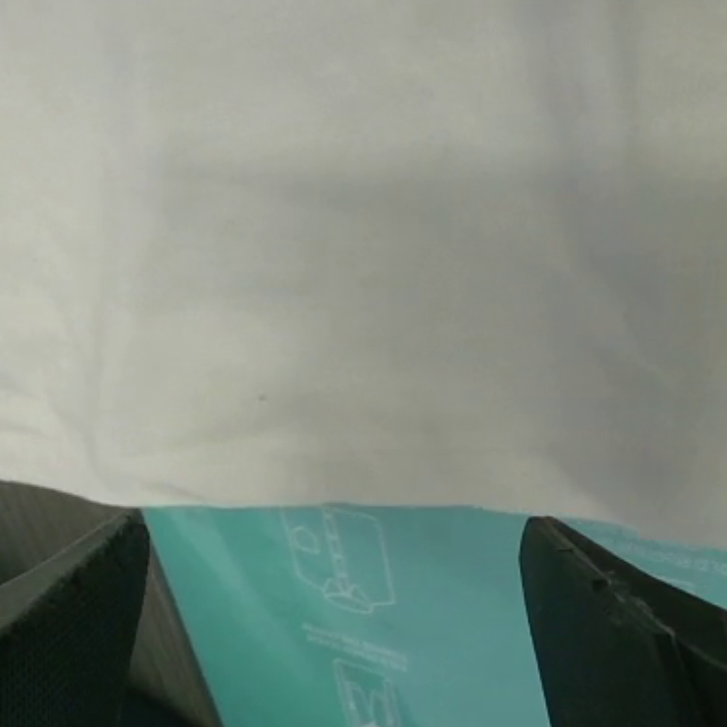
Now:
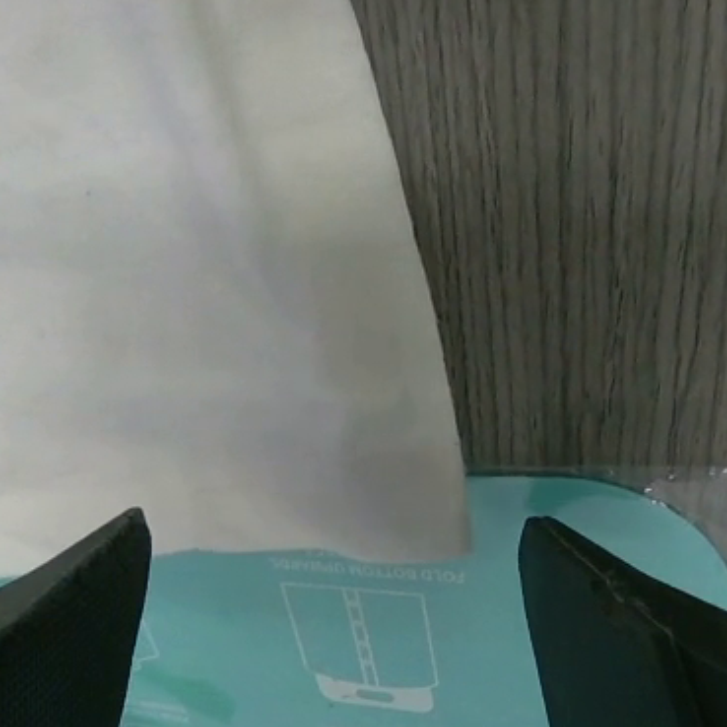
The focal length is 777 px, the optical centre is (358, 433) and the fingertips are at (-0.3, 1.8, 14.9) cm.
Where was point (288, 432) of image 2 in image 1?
[590, 400]
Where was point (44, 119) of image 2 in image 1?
[421, 78]
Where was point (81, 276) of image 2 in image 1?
[416, 231]
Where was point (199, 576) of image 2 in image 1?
[456, 532]
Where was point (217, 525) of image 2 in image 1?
[490, 483]
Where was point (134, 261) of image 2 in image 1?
[476, 220]
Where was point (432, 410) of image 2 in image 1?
out of view
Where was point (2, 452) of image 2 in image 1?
[299, 389]
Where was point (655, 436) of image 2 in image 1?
out of view
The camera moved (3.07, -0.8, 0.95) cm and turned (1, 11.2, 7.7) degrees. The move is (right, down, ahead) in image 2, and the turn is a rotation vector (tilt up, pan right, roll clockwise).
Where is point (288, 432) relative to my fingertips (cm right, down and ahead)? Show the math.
Match in image 1: (590, 400)
Lens distortion: small
With the camera's turn undone = (590, 400) rotated by (-1, -11.2, -7.7) degrees = (427, 395)
Disparity in x = 427 - 288 = 139 px
Pixels from centre = 427 - 358 = 69 px
Depth = (focal length · move right - pixels from centre · move ahead) / disparity = (777 · 3.07 - 69 · 0.95) / 139 = (2385.39 - 65.55) / 139 = 2319.84 / 139 = 16.7 cm
Right of the camera = (x - centre x) · depth / focal length = (288 - 358) · 16.7 / 777 = -1.5 cm
Down from the camera = (y - centre y) · depth / focal length = (432 - 433) · 16.7 / 777 = 0.0 cm
Offset = (right, down, depth) - fingertips = (-1.5, 0.0, 16.7) - (-0.3, 1.8, 14.9) = (-1.2, -1.8, 1.8) cm
Is that point where the fingertips would close? no
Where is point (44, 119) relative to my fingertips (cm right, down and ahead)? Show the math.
Match in image 1: (421, 78)
Lens distortion: small
With the camera's turn undone = (421, 78) rotated by (-1, -11.2, -7.7) degrees = (222, 96)
Disparity in x = 222 - 44 = 178 px
Pixels from centre = 222 - 358 = -136 px
Depth = (focal length · move right - pixels from centre · move ahead) / disparity = (777 · 3.07 - (-136) · 0.95) / 178 = (2385.39 - (-129.2)) / 178 = 2514.59 / 178 = 14.1 cm
Right of the camera = (x - centre x) · depth / focal length = (44 - 358) · 14.1 / 777 = -5.7 cm
Down from the camera = (y - centre y) · depth / focal length = (119 - 433) · 14.1 / 777 = -5.7 cm
Offset = (right, down, depth) - fingertips = (-5.7, -5.7, 14.1) - (-0.3, 1.8, 14.9) = (-5.4, -7.5, -0.8) cm
Is that point where the fingertips would close? no
